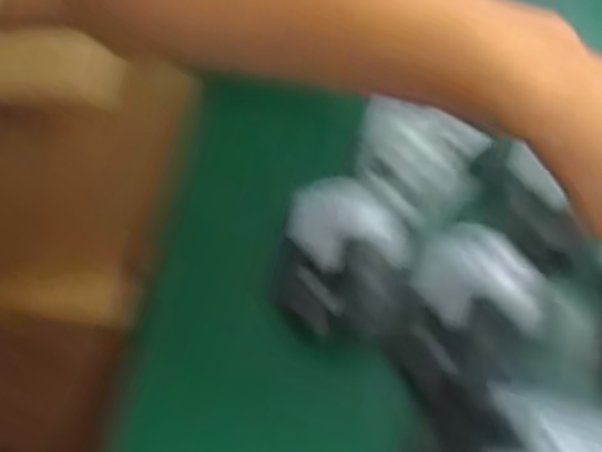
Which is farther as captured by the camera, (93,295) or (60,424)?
(60,424)

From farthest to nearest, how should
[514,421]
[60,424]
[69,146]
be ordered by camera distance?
[60,424] → [69,146] → [514,421]

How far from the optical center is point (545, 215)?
52.5cm

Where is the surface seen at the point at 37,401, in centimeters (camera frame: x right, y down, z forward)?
(-24.8, 16.5, 86.0)

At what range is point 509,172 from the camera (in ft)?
1.757

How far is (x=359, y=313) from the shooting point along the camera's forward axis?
489 millimetres

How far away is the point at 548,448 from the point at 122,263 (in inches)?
14.34

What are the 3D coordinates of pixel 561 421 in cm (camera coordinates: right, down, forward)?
(12.1, 9.1, 41.5)

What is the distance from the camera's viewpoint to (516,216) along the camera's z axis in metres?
0.531

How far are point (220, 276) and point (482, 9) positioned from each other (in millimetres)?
303

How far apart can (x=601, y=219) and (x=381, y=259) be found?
0.501 ft

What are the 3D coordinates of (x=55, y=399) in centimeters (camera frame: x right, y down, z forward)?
(-22.5, 15.9, 83.4)

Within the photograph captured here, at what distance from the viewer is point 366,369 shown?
47.3cm

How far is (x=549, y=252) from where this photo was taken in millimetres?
510

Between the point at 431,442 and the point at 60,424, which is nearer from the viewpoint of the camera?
the point at 431,442

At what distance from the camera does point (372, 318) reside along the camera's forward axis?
0.487 m

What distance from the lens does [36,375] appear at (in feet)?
2.738

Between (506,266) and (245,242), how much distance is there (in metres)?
0.188

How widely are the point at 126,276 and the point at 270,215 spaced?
14.0cm

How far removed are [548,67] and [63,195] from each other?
0.400 metres

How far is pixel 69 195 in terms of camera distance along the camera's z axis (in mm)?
649

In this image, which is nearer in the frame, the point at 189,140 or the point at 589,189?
the point at 589,189

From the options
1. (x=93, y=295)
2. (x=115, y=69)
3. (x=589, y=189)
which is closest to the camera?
(x=589, y=189)
